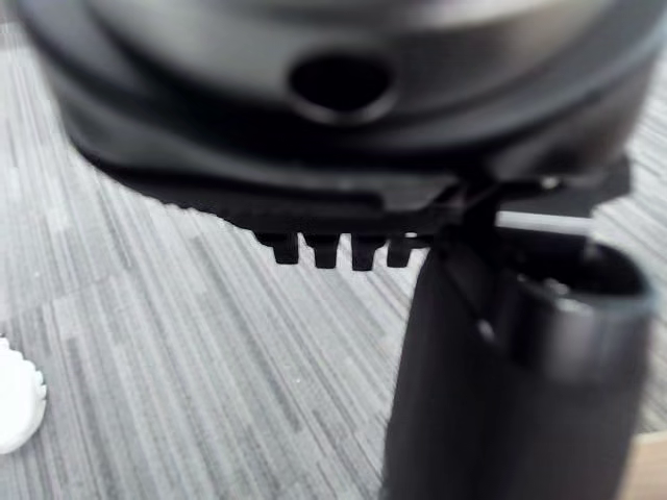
[INFO] which farther the spot at (9, 190) vs the spot at (205, 297): the spot at (9, 190)
[INFO] which farther the spot at (336, 344) vs the spot at (318, 428): the spot at (336, 344)
[INFO] which farther the spot at (143, 266) vs the spot at (411, 465): the spot at (143, 266)
[INFO] depth reading for the spot at (52, 340): 0.520 m
